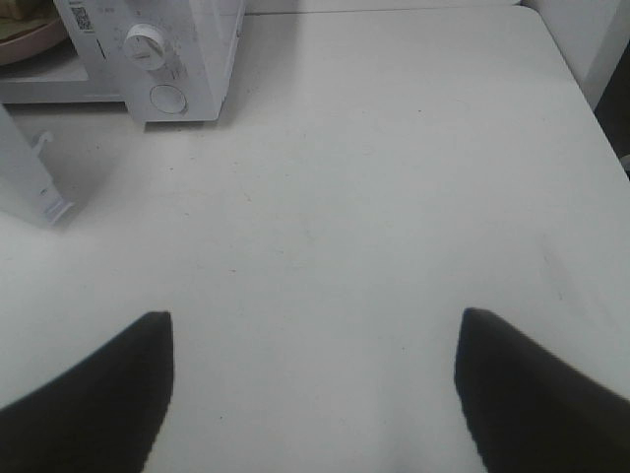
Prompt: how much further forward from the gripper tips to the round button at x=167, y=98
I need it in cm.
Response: Around 41.1cm forward.

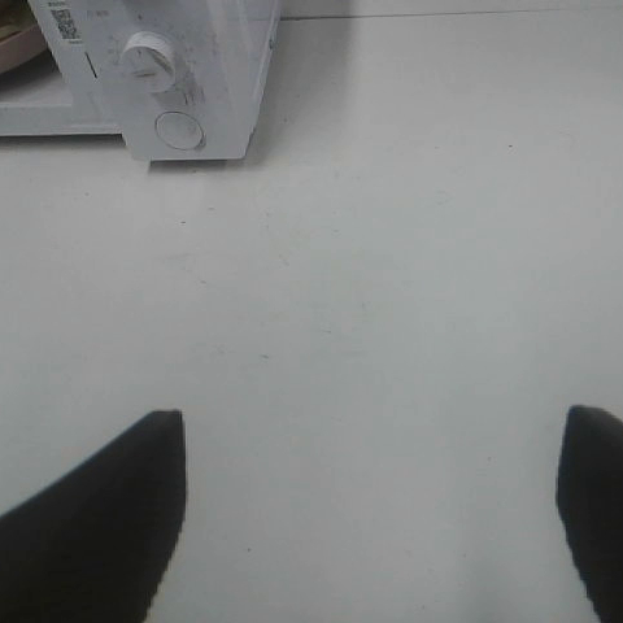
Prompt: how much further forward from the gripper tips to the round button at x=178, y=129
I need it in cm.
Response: Around 41.1cm forward.

